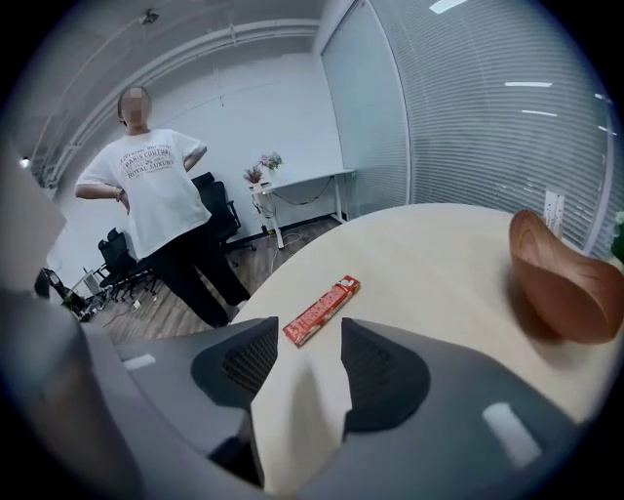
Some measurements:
### Which one is more in the foreground, point (380, 206) or point (272, 308)?
Point (272, 308).

### Which one is more in the foreground, point (215, 174) or point (291, 309)?
Point (291, 309).

### Which one is more in the foreground, point (371, 128) or point (334, 176)?
Point (371, 128).

### How far away does point (387, 310) sit from the point where this was shot?
15.9 cm.

